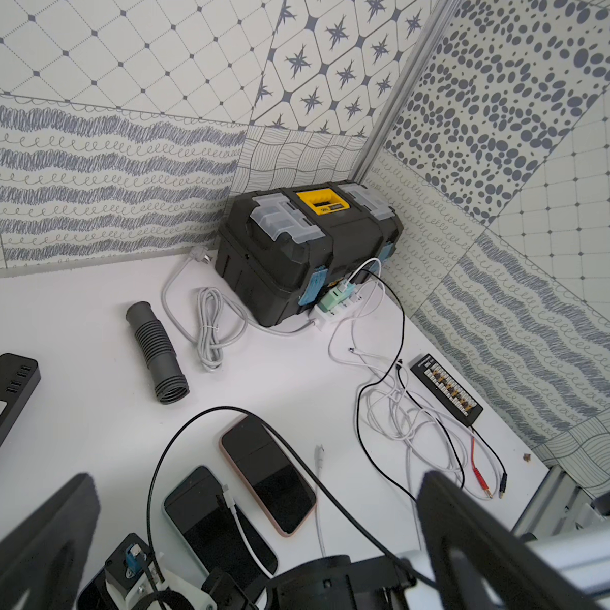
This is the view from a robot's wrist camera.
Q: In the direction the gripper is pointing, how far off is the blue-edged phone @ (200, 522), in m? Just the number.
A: 0.192
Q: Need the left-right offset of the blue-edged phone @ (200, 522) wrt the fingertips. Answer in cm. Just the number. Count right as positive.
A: -7.0
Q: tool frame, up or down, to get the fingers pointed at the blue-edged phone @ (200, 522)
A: down
